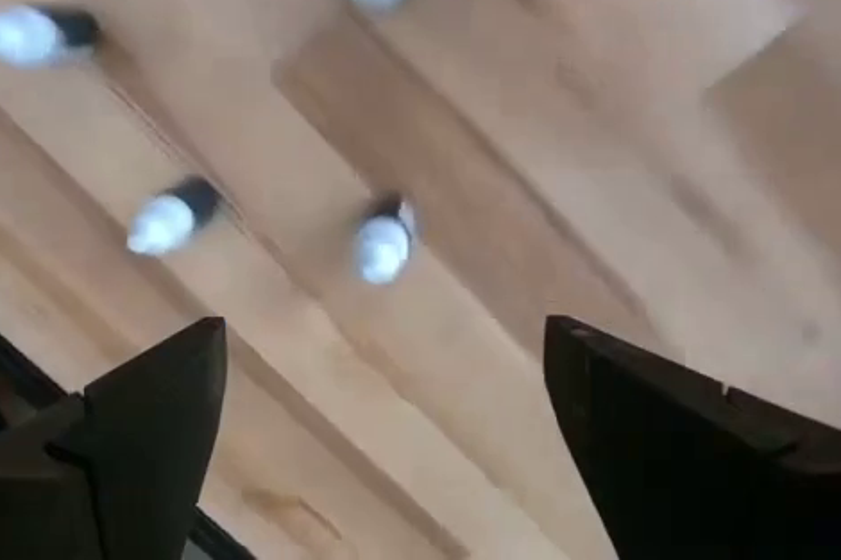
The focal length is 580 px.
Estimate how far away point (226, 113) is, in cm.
20.7
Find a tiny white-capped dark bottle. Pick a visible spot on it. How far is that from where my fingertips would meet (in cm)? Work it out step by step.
Where the fingertips would meet: pixel (391, 340), depth ≈ 10.9 cm
Tiny white-capped dark bottle: pixel (178, 212), depth ≈ 19.0 cm
Ahead = object depth - fingertip depth = 19.0 - 10.9 = 8.1 cm
Right of the fingertips ≈ -6.2 cm
Down from the fingertips ≈ -2.8 cm
Total distance = √(ahead² + right² + down²) = √(8.1² + (-6.2)² + (-2.8)²) = 10.6 cm
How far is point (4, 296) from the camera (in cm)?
26.0
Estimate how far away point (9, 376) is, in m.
0.275
